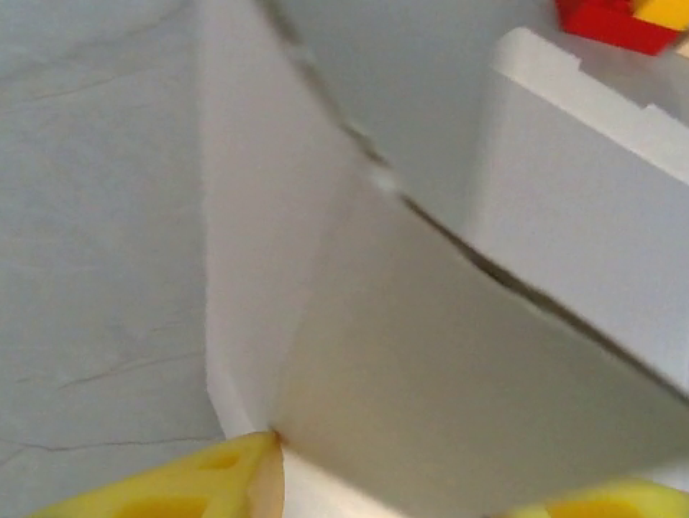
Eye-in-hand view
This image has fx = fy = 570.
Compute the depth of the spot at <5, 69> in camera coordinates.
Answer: About 19.2 cm
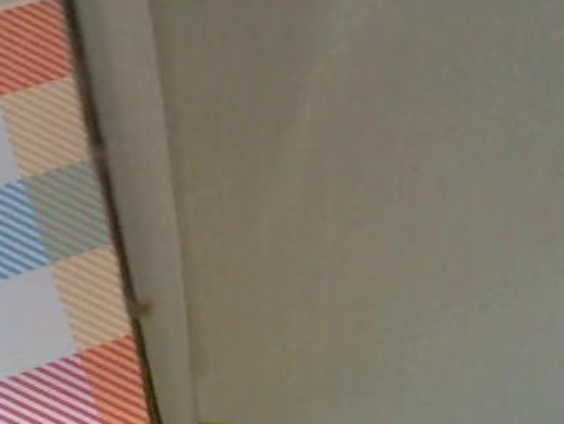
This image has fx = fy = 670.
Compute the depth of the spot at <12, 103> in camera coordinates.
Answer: About 63.2 cm
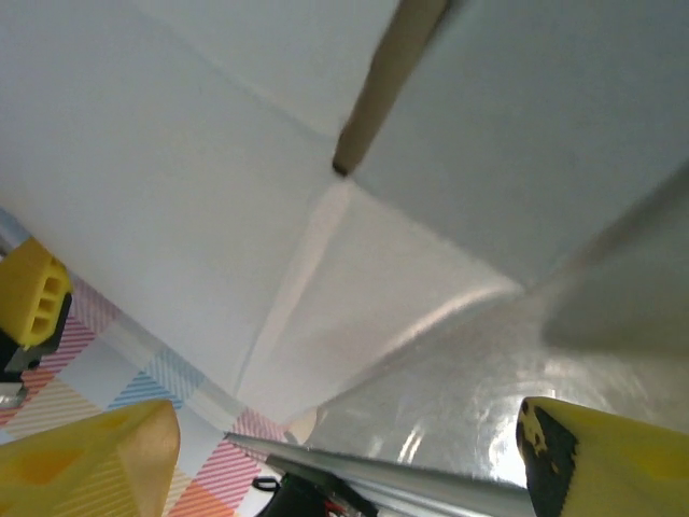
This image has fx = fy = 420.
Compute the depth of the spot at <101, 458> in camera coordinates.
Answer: About 6.7 cm
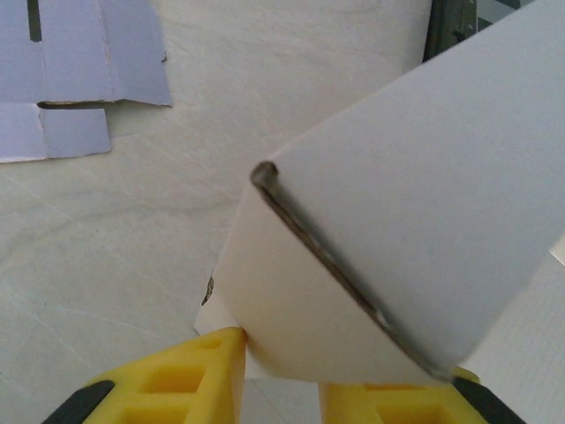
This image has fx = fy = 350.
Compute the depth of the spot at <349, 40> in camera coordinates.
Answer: About 27.7 cm
